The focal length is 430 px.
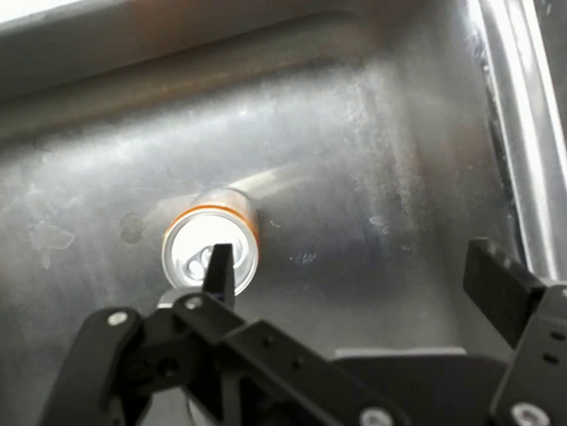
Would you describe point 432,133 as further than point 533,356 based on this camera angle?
Yes

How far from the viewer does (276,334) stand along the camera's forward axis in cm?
9.6

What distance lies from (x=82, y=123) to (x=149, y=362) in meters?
0.264

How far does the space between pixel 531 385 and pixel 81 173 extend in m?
0.325

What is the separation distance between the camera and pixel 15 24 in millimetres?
196

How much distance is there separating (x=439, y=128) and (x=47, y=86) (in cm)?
26.7

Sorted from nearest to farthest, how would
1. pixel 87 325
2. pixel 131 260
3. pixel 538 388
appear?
pixel 538 388 → pixel 87 325 → pixel 131 260

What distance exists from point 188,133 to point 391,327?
225 mm

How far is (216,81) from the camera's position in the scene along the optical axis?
12.95 inches

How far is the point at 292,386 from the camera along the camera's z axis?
0.081 metres

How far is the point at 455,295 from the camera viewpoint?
1.118ft

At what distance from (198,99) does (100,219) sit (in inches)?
4.74

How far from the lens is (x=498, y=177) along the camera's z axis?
23.8 centimetres

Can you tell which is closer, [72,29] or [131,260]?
[72,29]

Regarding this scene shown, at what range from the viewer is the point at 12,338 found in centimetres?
33.6

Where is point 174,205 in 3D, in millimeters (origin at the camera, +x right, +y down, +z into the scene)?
(-86, -6, 338)

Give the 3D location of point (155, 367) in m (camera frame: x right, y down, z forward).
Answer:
(-0.034, 0.041, 0.114)

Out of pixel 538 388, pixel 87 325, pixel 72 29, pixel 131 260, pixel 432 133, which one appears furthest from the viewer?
pixel 131 260

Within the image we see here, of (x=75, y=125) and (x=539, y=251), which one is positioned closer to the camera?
(x=539, y=251)

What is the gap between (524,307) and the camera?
129 mm

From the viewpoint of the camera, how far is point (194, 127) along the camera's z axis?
0.332 m

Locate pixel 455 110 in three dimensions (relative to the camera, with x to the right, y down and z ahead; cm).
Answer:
(10.2, -6.1, 26.2)

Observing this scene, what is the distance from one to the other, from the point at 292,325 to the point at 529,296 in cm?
24.4
